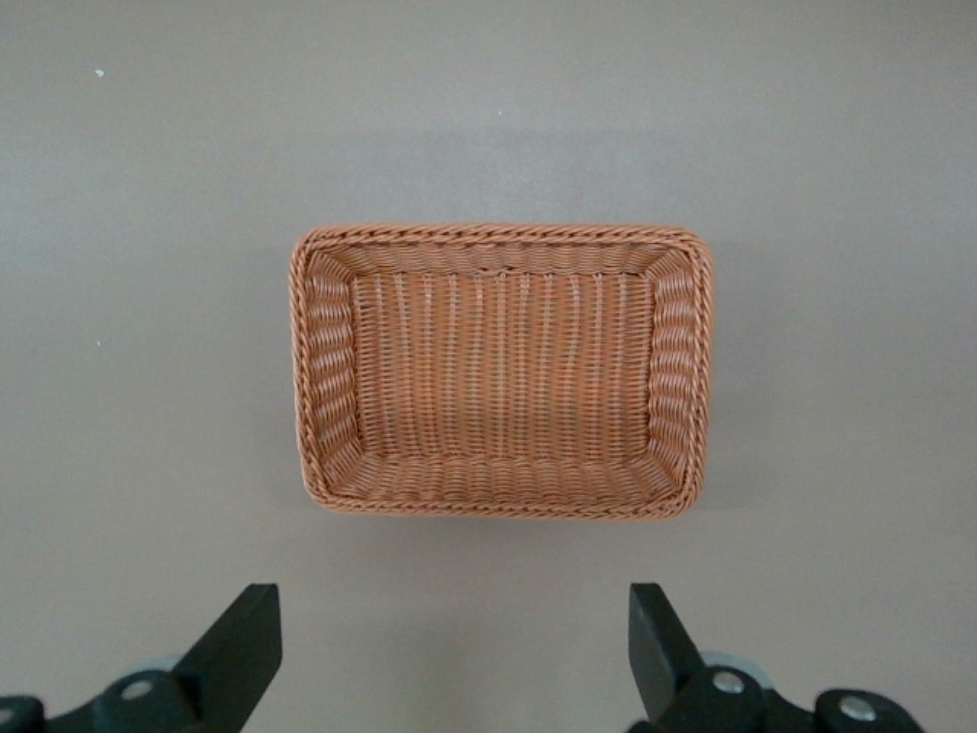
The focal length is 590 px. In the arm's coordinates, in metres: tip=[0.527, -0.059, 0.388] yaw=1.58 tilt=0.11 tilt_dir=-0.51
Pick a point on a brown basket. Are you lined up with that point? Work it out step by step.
Brown basket: pixel (504, 370)
Where the gripper would land: (505, 362)
Error right in the picture: about -0.002 m
Error up in the picture: about -0.007 m
Picture right, in the arm's axes = (cos(yaw), sin(yaw)) = (cos(1.58), sin(1.58)) = (-0.009, 1.000)
Picture up, in the arm's axes = (-sin(yaw), cos(yaw)) = (-1.000, -0.009)
Move = error right * picture right + error up * picture up = -0.002 * (-0.009, 1.000) + (-0.007) * (-1.000, -0.009) = (0.007, -0.002) m
New position = tip + move = (0.527, -0.059) + (0.007, -0.002) = (0.534, -0.061) m
Distance to move = sqrt(0.007^2 + (-0.002)^2) = 0.007 m
Lined up (within 0.02 m)? 0.007 < 0.02, so yes
